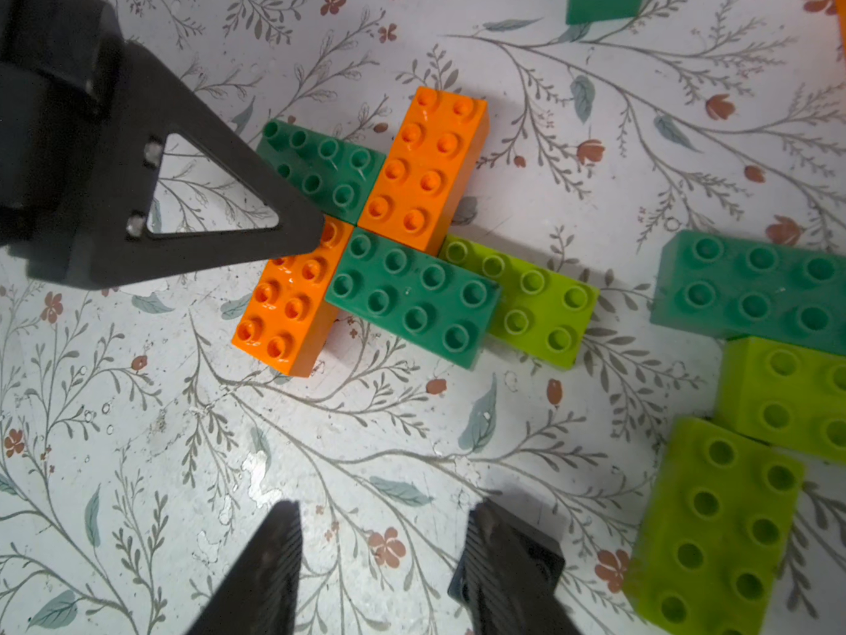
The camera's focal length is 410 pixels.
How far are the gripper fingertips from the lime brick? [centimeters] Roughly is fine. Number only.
10
